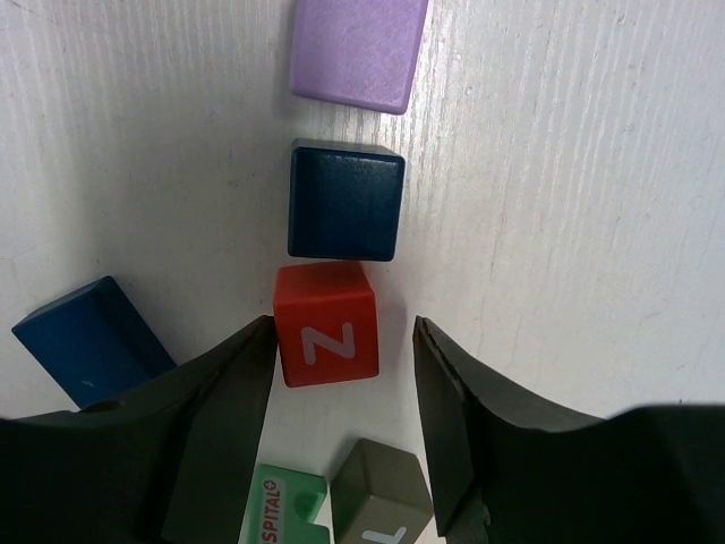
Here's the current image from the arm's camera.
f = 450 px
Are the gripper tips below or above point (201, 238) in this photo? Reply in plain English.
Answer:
In the photo, the gripper tips are below point (201, 238).
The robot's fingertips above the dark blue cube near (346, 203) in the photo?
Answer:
No.
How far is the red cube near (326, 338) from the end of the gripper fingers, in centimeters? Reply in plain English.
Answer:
Distance from the claw tips to the red cube near (326, 338) is estimated at 1.9 centimeters.
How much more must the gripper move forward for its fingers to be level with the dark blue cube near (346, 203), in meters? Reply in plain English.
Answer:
The remaining forward travel before the fingers are even with the dark blue cube near (346, 203) is 0.008 meters.
